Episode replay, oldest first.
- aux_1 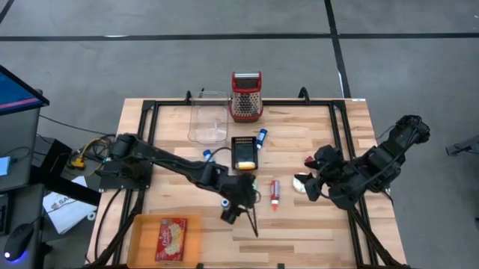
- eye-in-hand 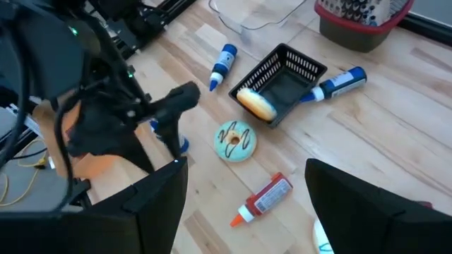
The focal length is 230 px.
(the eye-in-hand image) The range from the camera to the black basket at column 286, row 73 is 19.3 inches.
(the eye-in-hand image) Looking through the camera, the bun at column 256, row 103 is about 15.5 inches away.
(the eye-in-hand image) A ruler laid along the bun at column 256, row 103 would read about 3.2 inches.
